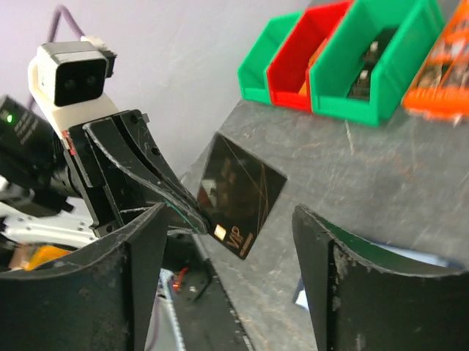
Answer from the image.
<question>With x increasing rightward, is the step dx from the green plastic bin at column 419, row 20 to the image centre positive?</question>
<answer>no</answer>
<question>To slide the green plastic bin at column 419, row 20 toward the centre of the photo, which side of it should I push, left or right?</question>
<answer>right</answer>
